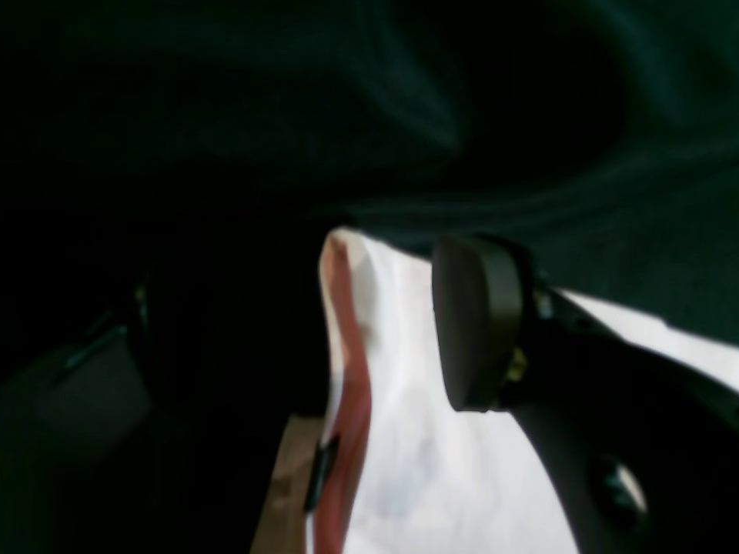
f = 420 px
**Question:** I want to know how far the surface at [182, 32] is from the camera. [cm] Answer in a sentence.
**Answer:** From where the picture was taken, the surface at [182, 32] is about 13.5 centimeters away.

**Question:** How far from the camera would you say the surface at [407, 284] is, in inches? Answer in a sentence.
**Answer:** The surface at [407, 284] sits 5.5 inches from the camera.

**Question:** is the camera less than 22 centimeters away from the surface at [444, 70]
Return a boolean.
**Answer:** true

